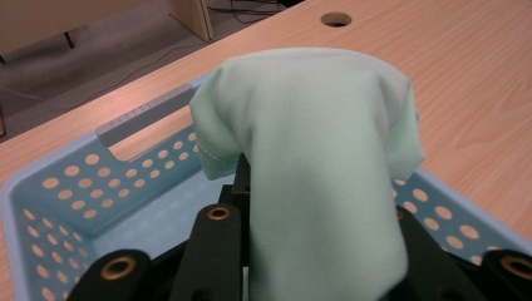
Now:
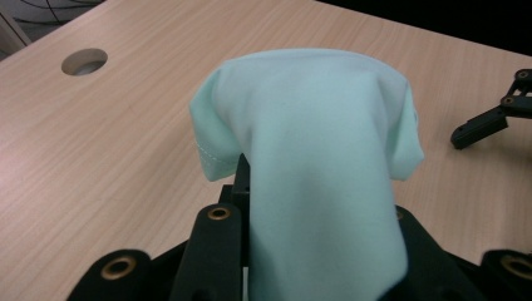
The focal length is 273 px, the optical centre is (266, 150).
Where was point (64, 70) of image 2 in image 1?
[323, 22]
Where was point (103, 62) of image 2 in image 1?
[346, 23]
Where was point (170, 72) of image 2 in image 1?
[402, 35]
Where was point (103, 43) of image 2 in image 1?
[347, 10]
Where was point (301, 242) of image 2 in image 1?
moved
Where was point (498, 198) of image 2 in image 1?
out of view
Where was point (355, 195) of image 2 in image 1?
moved
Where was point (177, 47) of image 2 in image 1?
[405, 20]
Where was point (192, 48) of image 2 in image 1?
[417, 22]
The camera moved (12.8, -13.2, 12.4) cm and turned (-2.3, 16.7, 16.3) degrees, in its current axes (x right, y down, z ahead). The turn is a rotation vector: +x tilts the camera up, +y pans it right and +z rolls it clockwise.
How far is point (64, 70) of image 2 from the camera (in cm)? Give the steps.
Match in image 1: (323, 22)
Lens distortion: small
Without the rotation = (323, 22) rotated by (2.3, -16.7, -16.3) degrees = (203, 8)
Parallax in x = 203 - 64 = 139 px
Pixels from centre = 203 - 266 = -63 px
Depth = (focal length * move right - pixels from centre * move ahead) / parallax = (273 * 12.8 - (-63) * 12.4) / 139 = (3494.4 - (-781.2)) / 139 = 4275.6 / 139 = 30.8 cm
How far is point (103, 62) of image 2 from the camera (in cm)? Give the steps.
Match in image 1: (346, 23)
Lens distortion: small
Without the rotation = (346, 23) rotated by (2.3, -16.7, -16.3) degrees = (226, 6)
Parallax in x = 226 - 103 = 123 px
Pixels from centre = 226 - 266 = -40 px
Depth = (focal length * move right - pixels from centre * move ahead) / parallax = (273 * 12.8 - (-40) * 12.4) / 123 = (3494.4 - (-496)) / 123 = 3990.4 / 123 = 32.4 cm
